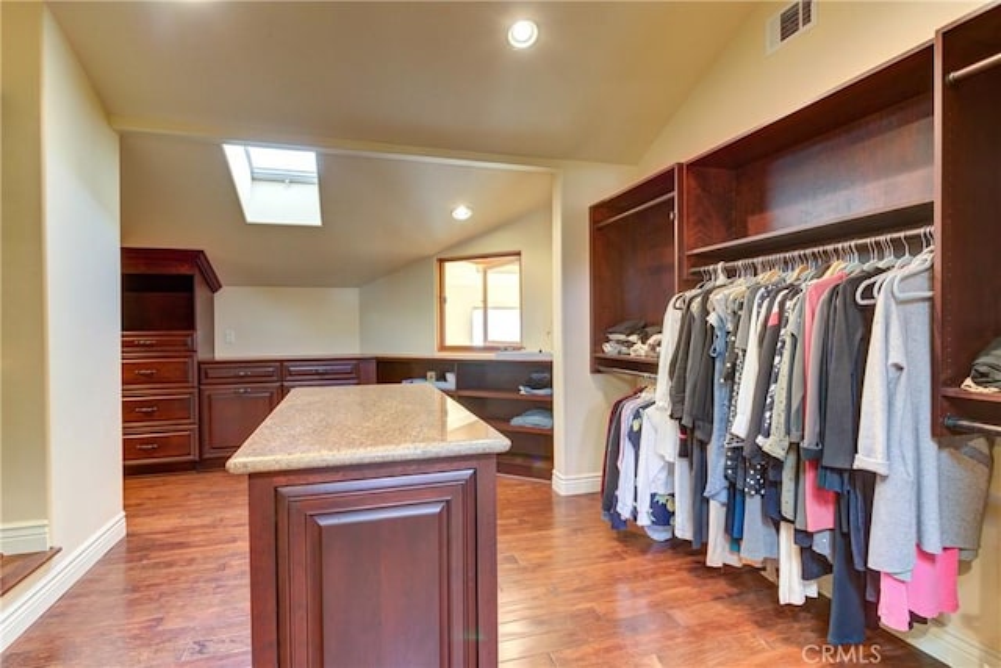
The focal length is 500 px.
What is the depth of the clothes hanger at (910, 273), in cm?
141.9
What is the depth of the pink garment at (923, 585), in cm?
145.3
